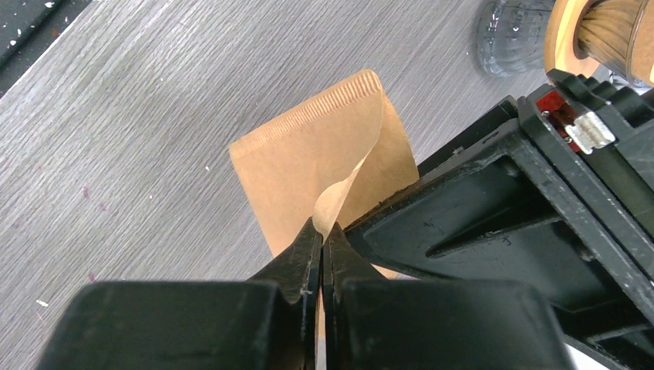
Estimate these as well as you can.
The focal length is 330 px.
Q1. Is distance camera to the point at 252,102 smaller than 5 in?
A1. nope

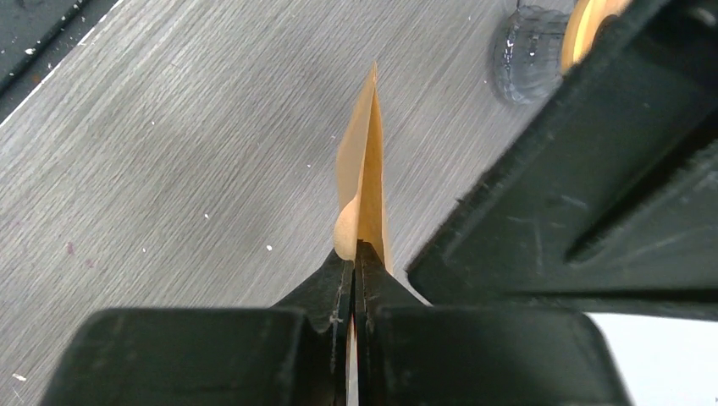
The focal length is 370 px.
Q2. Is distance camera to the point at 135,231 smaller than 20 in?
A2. yep

